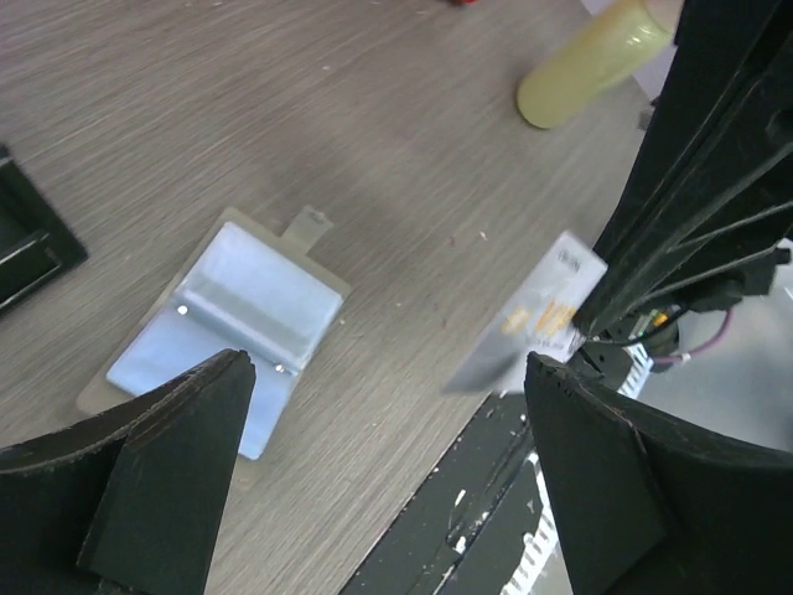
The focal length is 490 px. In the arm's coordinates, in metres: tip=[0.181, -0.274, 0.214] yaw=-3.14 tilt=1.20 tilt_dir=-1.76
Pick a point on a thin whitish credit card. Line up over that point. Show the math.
Thin whitish credit card: at (535, 321)
Spot straight below the gripper: (266, 400)
Error right in the image ≈ 0.039 m
Error up in the image ≈ 0.011 m
Image right, in the arm's axes = (cos(yaw), sin(yaw)) = (cos(-3.14), sin(-3.14)) = (-1.000, -0.002)
Image up, in the arm's axes = (-sin(yaw), cos(yaw)) = (0.002, -1.000)
Move = error right · image right + error up · image up = 0.039 · (-1.000, -0.002) + 0.011 · (0.002, -1.000) = (-0.039, -0.011) m
New position = tip + move = (0.181, -0.274) + (-0.039, -0.011) = (0.142, -0.285) m
Distance to move = √((-0.039)² + (-0.011)²) = 0.041 m
Already lined up (within 0.02 m)? 0.041 ≥ 0.02, so no
